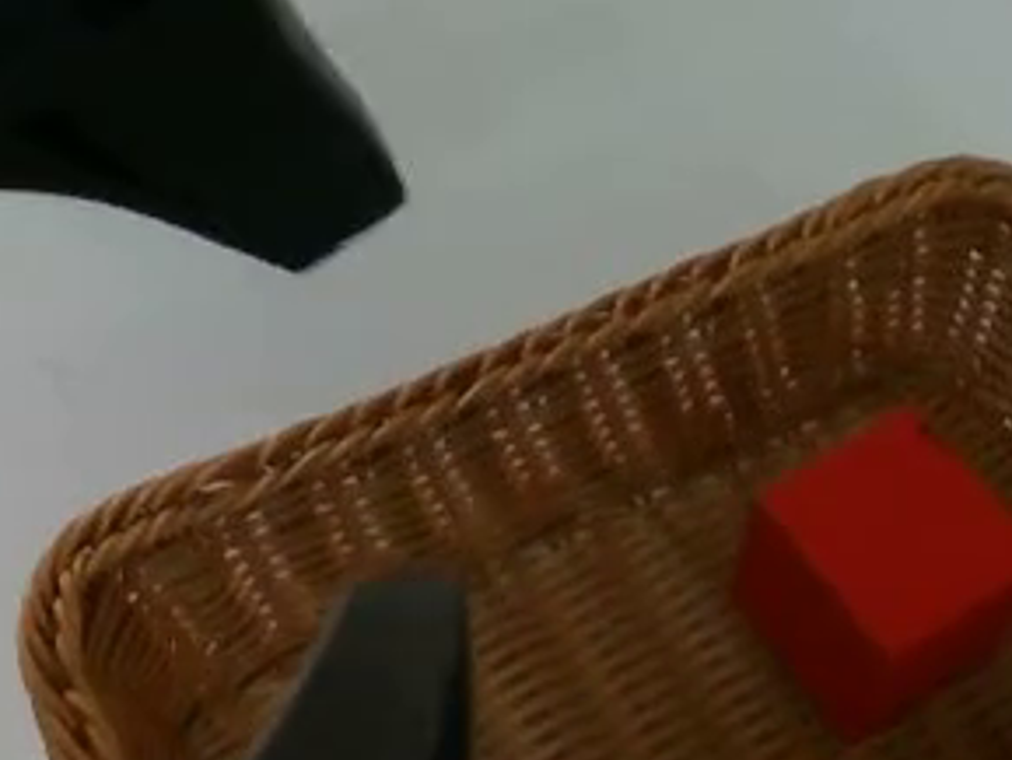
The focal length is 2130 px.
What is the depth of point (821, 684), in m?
0.508
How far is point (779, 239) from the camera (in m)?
0.541
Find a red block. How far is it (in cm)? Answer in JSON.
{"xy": [887, 576], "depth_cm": 48.4}
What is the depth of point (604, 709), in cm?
51.7
